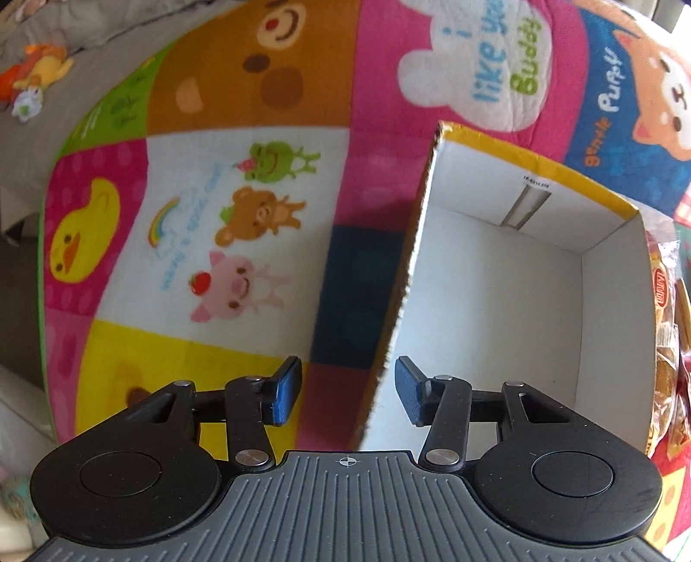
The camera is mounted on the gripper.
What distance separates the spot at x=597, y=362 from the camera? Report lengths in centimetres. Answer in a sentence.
In camera coordinates, the spot at x=597, y=362 has a depth of 16.9 centimetres.
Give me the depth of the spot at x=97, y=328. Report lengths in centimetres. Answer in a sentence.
The spot at x=97, y=328 sits 21.3 centimetres from the camera.
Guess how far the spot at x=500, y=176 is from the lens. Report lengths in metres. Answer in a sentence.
In this image, the depth of the spot at x=500, y=176 is roughly 0.180 metres.
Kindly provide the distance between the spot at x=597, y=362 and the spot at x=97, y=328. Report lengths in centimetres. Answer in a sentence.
Going straight from the spot at x=597, y=362 to the spot at x=97, y=328 covers 38.6 centimetres.
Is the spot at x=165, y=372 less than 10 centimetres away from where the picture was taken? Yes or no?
no
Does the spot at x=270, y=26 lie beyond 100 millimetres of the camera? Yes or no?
yes
